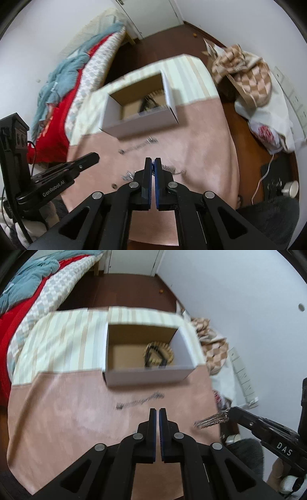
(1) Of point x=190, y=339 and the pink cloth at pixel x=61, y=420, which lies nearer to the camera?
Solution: pink cloth at pixel x=61, y=420
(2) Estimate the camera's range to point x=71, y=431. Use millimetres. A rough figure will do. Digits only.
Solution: 181
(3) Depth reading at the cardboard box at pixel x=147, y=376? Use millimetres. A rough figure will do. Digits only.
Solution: 234
